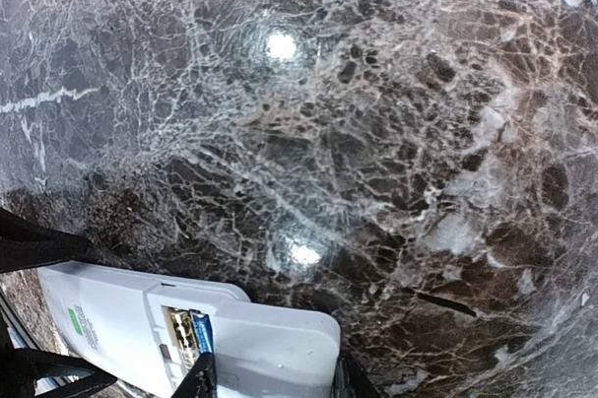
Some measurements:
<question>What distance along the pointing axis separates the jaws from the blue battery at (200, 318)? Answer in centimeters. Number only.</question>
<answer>1</answer>
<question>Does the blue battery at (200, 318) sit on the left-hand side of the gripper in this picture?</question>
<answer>yes</answer>
